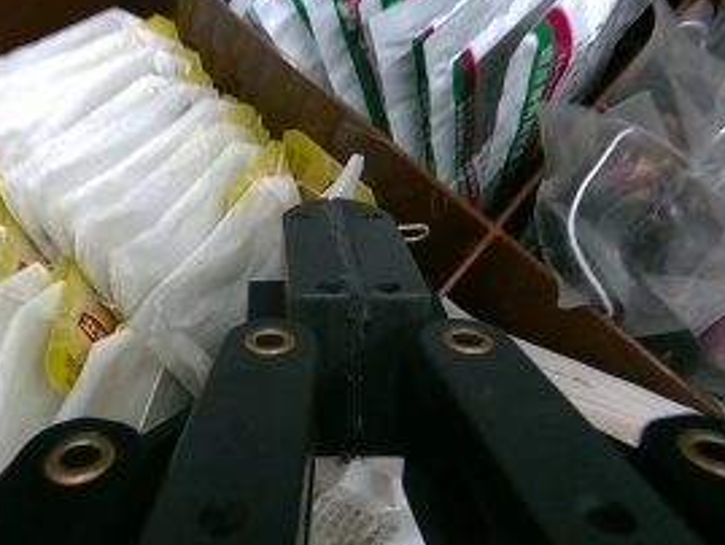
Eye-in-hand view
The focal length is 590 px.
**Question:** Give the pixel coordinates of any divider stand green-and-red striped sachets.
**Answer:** 448,49

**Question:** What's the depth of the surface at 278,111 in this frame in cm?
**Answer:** ~15.2 cm

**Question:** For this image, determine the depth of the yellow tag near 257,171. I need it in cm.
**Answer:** ~14.6 cm

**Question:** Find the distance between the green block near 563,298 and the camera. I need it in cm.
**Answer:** I don't see the green block anywhere in the frame.

